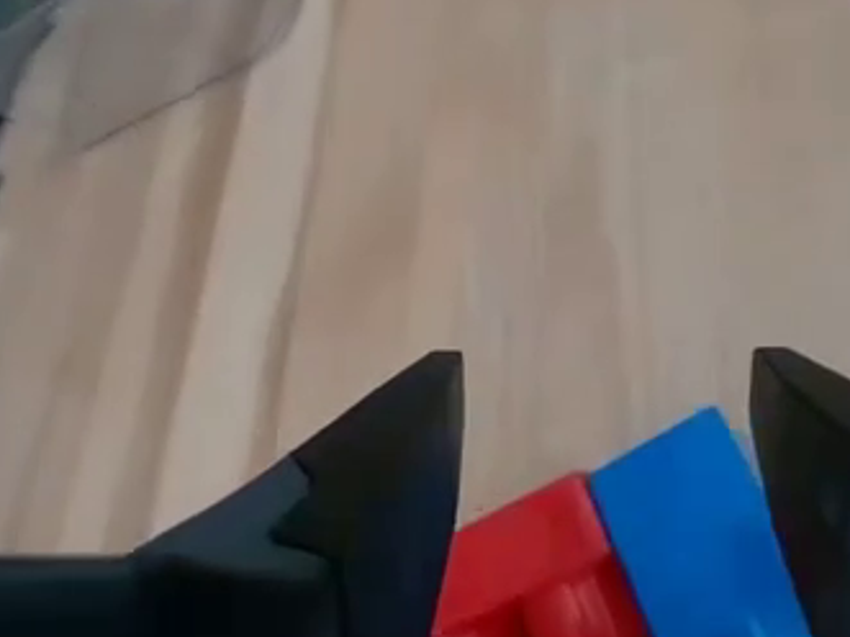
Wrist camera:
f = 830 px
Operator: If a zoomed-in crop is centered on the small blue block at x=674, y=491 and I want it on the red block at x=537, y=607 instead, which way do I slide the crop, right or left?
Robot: Left.
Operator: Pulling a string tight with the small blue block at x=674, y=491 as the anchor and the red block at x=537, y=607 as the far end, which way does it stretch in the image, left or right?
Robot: Left.
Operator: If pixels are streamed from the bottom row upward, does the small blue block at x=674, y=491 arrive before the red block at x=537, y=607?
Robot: No.
